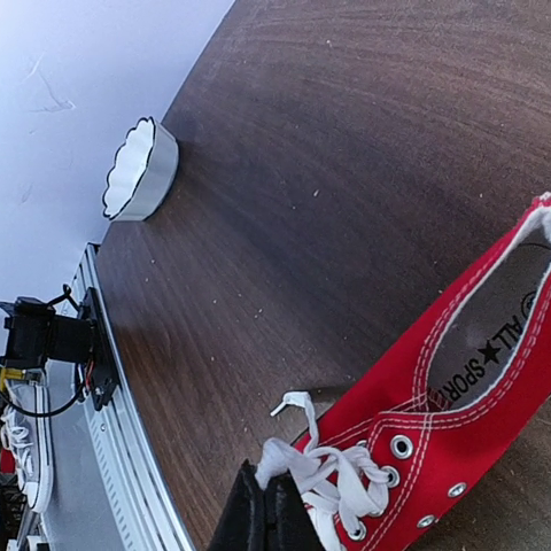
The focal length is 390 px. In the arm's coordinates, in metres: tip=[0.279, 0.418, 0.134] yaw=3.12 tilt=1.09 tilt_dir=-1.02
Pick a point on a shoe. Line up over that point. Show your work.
Shoe: at (408, 442)
Spot straight below the gripper: (390, 460)
Gap right in the image ~ 0.010 m
Gap up in the image ~ 0.007 m
Image right, in the arm's axes = (cos(yaw), sin(yaw)) = (cos(3.12), sin(3.12)) = (-1.000, 0.022)
Image up, in the arm's axes = (-sin(yaw), cos(yaw)) = (-0.022, -1.000)
Move = gap right * image right + gap up * image up = 0.010 * (-1.000, 0.022) + 0.007 * (-0.022, -1.000) = (-0.010, -0.007) m
Target = tip + move = (0.279, 0.418) + (-0.010, -0.007) = (0.269, 0.411) m
Distance to move = sqrt((-0.010)**2 + (-0.007)**2) = 0.012 m
Lined up before the move (within 0.02 m)? 0.012 < 0.02, so yes
